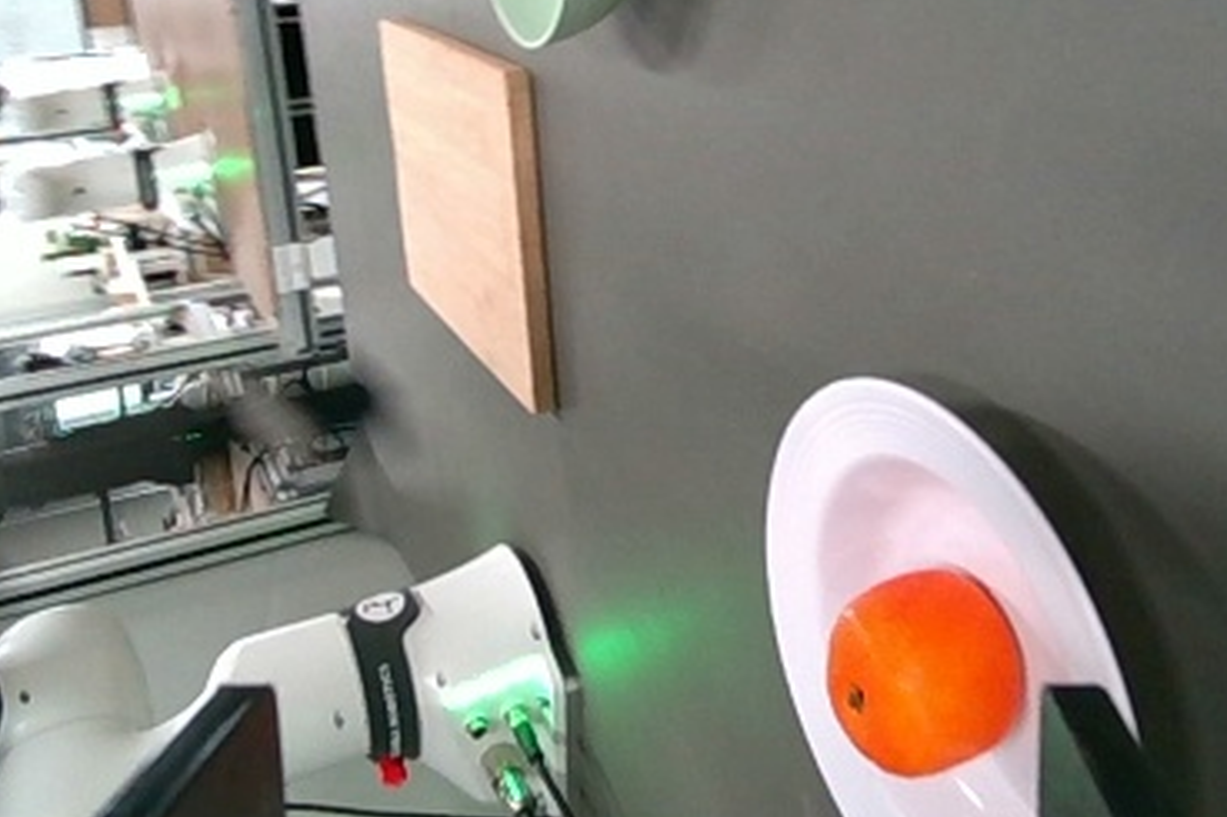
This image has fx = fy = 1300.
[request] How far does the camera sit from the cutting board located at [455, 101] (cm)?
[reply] 92.1 cm
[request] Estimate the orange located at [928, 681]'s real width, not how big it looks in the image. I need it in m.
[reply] 0.070 m
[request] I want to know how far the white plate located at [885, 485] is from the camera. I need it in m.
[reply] 0.484 m
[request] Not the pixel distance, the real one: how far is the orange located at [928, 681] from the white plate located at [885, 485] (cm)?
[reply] 7.8 cm
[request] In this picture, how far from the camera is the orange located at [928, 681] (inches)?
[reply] 17.1 in
